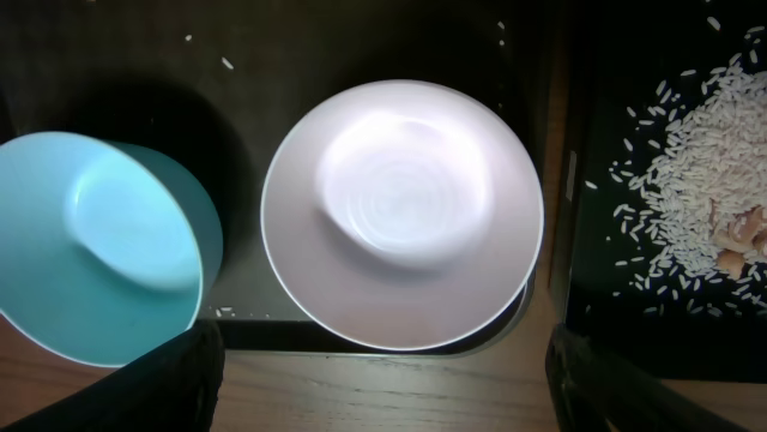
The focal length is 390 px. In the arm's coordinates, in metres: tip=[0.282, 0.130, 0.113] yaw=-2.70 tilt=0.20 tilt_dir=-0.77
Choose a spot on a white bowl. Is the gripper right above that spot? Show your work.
White bowl: at (403, 202)
Spot straight below the gripper: (397, 225)
Error right in the image: about 0.003 m
Error up in the image: about 0.013 m
Image right, in the arm's axes = (cos(yaw), sin(yaw)) = (cos(-2.70), sin(-2.70)) = (-0.904, -0.427)
Image up, in the arm's axes = (-sin(yaw), cos(yaw)) = (0.427, -0.904)
Move = error right * image right + error up * image up = 0.003 * (-0.904, -0.427) + 0.013 * (0.427, -0.904) = (0.003, -0.013) m
Goal = tip + move = (0.282, 0.130) + (0.003, -0.013) = (0.285, 0.117) m
Distance to move = sqrt(0.003^2 + (-0.013)^2) = 0.013 m
Lined up (within 0.02 m)? 0.013 < 0.02, so yes
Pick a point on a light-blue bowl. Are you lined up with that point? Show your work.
Light-blue bowl: at (113, 241)
Spot straight below the gripper: (397, 225)
Error right in the image: about -0.168 m
Error up in the image: about -0.014 m
Image right, in the arm's axes = (cos(yaw), sin(yaw)) = (cos(-2.70), sin(-2.70)) = (-0.904, -0.427)
Image up, in the arm's axes = (-sin(yaw), cos(yaw)) = (0.427, -0.904)
Move = error right * image right + error up * image up = -0.168 * (-0.904, -0.427) + (-0.014) * (0.427, -0.904) = (0.146, 0.084) m
Goal = tip + move = (0.282, 0.130) + (0.146, 0.084) = (0.428, 0.214) m
Distance to move = sqrt(0.146^2 + 0.084^2) = 0.168 m
Lined up (within 0.02 m)? 0.168 >= 0.02, so no
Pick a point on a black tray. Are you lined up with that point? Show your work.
Black tray: at (648, 40)
Spot straight below the gripper: (397, 225)
Error right in the image: about 0.116 m
Error up in the image: about 0.092 m
Image right, in the arm's axes = (cos(yaw), sin(yaw)) = (cos(-2.70), sin(-2.70)) = (-0.904, -0.427)
Image up, in the arm's axes = (-sin(yaw), cos(yaw)) = (0.427, -0.904)
Move = error right * image right + error up * image up = 0.116 * (-0.904, -0.427) + 0.092 * (0.427, -0.904) = (-0.066, -0.133) m
Goal = tip + move = (0.282, 0.130) + (-0.066, -0.133) = (0.216, -0.003) m
Distance to move = sqrt((-0.066)^2 + (-0.133)^2) = 0.148 m
Lined up (within 0.02 m)? 0.148 >= 0.02, so no
